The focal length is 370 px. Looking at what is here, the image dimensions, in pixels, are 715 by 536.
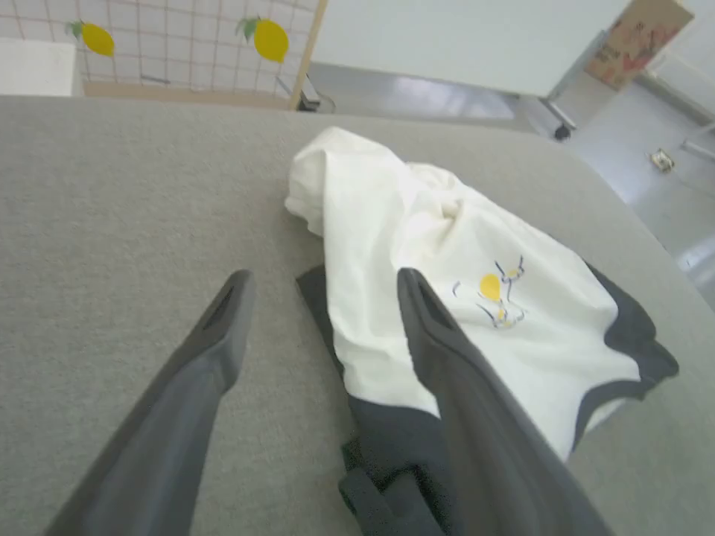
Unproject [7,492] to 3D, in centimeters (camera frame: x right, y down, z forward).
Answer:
(-14.6, 9.6, 13.3)

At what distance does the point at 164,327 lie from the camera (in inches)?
7.67

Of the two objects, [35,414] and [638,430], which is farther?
[638,430]

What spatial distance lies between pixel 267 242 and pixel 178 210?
0.215 ft

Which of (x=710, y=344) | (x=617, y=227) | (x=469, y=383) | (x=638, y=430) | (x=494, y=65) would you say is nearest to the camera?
(x=469, y=383)

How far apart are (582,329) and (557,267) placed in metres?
0.051

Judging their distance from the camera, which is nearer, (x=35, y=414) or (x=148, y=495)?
(x=148, y=495)

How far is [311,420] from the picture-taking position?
0.669 ft

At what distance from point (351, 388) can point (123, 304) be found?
0.135 metres

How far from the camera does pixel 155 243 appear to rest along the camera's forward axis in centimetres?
22.0

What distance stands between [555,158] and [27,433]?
65.4 cm

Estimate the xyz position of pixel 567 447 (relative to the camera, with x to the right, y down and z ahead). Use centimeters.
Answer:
(13.1, 11.3, 24.6)

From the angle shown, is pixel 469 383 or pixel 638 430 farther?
pixel 638 430

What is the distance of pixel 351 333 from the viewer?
0.640ft

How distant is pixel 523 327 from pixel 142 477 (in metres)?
0.273

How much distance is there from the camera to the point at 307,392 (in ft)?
0.692

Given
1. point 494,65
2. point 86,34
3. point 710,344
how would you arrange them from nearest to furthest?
point 710,344 < point 86,34 < point 494,65

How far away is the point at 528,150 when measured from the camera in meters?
0.545

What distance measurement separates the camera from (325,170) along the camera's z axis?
8.45 inches

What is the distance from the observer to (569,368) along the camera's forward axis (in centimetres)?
28.1

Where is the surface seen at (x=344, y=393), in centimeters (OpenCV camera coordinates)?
(-0.8, 7.4, 22.0)

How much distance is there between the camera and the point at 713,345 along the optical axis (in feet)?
1.363

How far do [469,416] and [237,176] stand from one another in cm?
25.6
